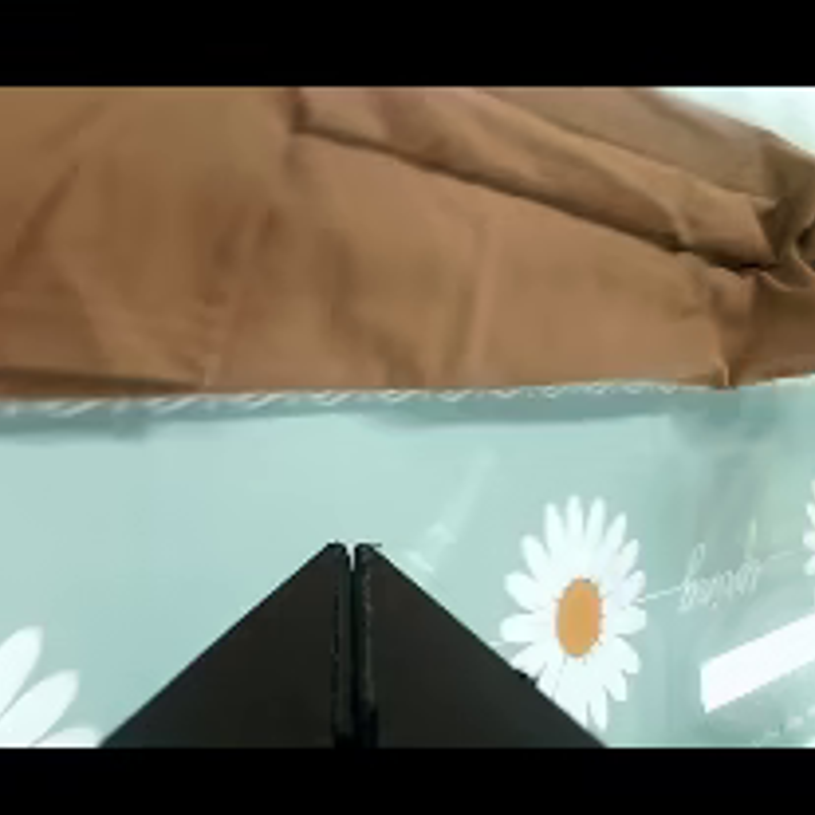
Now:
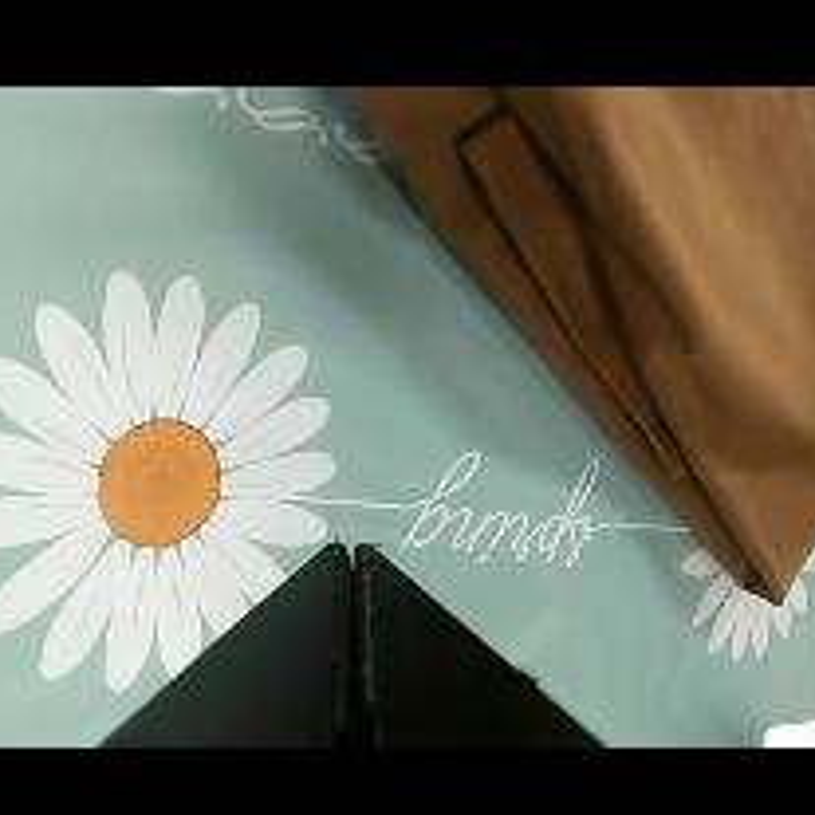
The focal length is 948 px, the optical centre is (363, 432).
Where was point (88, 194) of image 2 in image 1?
out of view
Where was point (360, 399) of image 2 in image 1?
[118, 651]
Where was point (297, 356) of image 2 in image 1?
[36, 635]
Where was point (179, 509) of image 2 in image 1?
out of view
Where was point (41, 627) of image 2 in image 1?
out of view
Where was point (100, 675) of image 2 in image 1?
out of view
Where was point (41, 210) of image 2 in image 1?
out of view
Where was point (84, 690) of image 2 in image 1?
out of view
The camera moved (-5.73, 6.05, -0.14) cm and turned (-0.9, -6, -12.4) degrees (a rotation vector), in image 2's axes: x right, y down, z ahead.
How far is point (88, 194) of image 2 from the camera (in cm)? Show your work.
Match in image 1: out of view, so can't triangulate
Depth ~ 25.0 cm
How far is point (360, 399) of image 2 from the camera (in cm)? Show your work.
Match in image 1: (118, 651)
Lens distortion: small
Without the rotation = (118, 651) rotated by (0.9, 6, 12.4) degrees = (183, 585)
Disparity in y = 585 - 399 = 186 px
Pixels from centre = 585 - 432 = 153 px
Depth = (focal length * move down - pixels from centre * move ahead) / disparity = (948 * 6.05 - 153 * (-0.14)) / 186 = (5735.4 - (-21.42)) / 186 = 5756.82 / 186 = 31.0 cm
